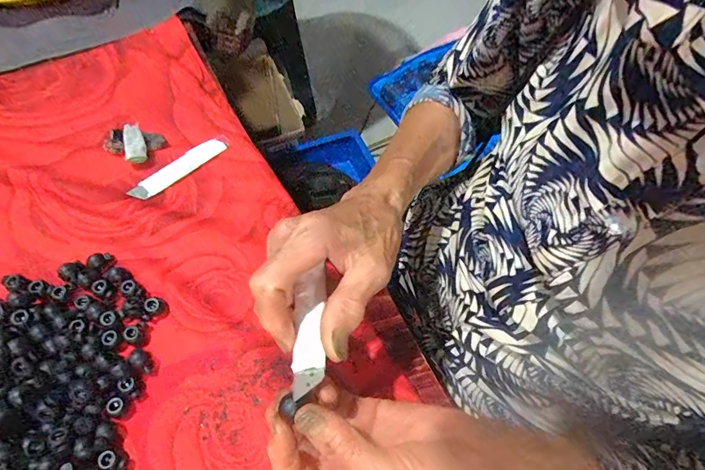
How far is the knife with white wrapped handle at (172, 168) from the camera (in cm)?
39.6
